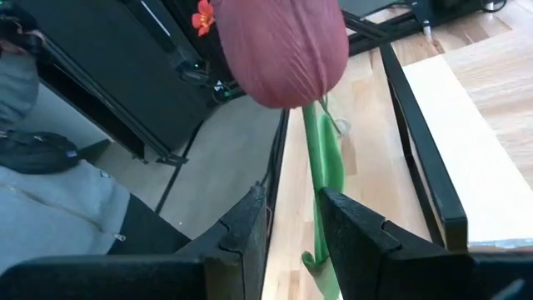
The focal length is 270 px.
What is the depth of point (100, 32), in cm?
186.7
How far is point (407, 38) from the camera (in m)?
0.57
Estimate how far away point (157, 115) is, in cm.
227.7
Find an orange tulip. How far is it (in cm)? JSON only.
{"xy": [202, 17], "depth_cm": 28.2}
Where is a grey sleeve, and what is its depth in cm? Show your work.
Pixel: (19, 76)
Endpoints: (19, 55), (19, 120)
Apparent size = 120 − 55 = 65 px
Actual size ≈ 15.1 cm
Distance from the camera = focal length × actual size / apparent size = 270 × 15.1 / 65 = 62.7 cm
